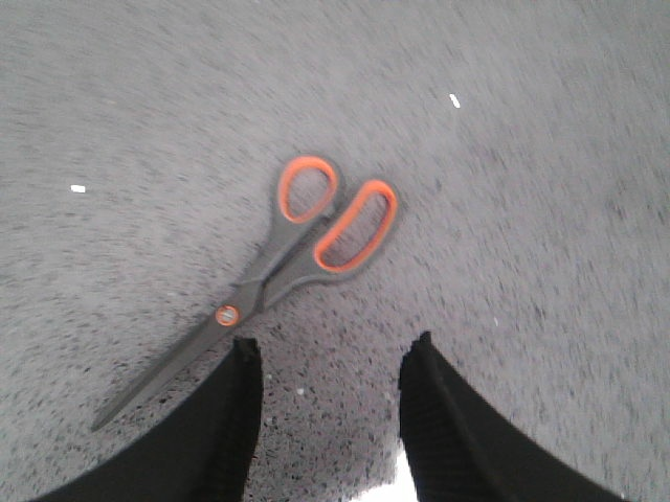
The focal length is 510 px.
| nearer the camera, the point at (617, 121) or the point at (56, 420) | the point at (56, 420) |
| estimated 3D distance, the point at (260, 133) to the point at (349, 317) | 12.8 cm |
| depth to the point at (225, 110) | 32.9 cm |
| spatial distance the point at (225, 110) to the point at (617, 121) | 25.8 cm |
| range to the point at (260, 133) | 32.5 cm |
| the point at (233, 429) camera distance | 8.4 cm |
